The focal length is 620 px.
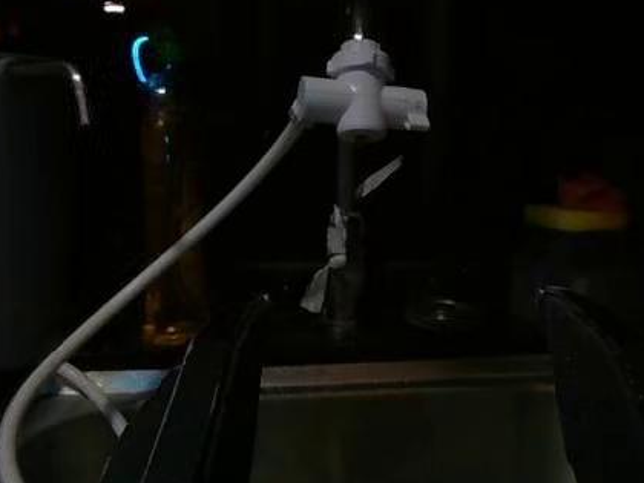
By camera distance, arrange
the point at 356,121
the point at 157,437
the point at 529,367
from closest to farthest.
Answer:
the point at 157,437 → the point at 356,121 → the point at 529,367

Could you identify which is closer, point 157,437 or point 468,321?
point 157,437

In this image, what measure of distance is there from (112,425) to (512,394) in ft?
1.056

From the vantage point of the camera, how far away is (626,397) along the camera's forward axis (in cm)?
7.5

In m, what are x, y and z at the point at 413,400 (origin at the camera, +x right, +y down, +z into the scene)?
(0.077, 0.132, 0.517)

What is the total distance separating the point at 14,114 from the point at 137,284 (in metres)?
0.147

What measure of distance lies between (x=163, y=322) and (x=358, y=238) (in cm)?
18.3

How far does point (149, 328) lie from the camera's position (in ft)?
1.789

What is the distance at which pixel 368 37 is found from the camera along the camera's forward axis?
38.6 cm

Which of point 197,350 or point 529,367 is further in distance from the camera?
point 529,367

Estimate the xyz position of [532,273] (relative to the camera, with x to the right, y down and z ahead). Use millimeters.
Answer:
(205, 31, 591)

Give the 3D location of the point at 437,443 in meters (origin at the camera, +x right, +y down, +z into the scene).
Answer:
(0.098, 0.170, 0.523)

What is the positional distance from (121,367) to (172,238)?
11.2 cm

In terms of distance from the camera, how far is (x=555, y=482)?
52.5 centimetres

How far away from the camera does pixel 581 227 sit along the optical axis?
0.557 m

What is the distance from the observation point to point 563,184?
22.56 inches

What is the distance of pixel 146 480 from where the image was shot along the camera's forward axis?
0.067 m

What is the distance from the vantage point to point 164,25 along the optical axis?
1.827 ft

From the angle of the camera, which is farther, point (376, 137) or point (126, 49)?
point (126, 49)

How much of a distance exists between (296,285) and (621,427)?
534 millimetres

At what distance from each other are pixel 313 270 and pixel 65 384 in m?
0.234

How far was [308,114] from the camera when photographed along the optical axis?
1.221 ft

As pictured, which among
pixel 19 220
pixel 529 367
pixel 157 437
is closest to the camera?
pixel 157 437
